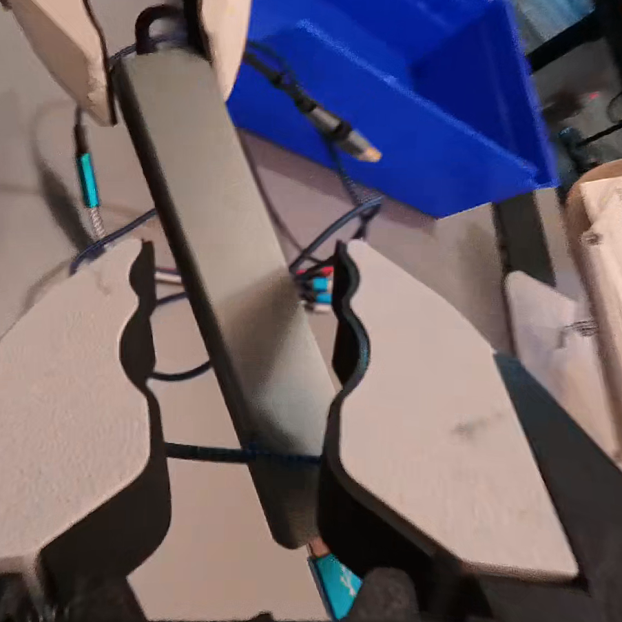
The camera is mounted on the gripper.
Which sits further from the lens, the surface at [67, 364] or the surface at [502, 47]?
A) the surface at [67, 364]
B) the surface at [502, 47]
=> B)
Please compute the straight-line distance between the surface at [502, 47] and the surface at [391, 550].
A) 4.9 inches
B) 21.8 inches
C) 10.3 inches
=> B)
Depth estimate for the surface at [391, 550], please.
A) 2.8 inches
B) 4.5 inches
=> A)
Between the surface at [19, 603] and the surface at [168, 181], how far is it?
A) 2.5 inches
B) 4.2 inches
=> B)
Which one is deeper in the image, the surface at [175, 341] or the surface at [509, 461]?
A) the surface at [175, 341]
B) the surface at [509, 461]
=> A)
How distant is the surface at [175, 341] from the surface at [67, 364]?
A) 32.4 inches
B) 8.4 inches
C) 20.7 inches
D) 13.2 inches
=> B)
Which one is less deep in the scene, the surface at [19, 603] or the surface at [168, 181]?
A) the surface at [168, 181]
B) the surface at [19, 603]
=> B)
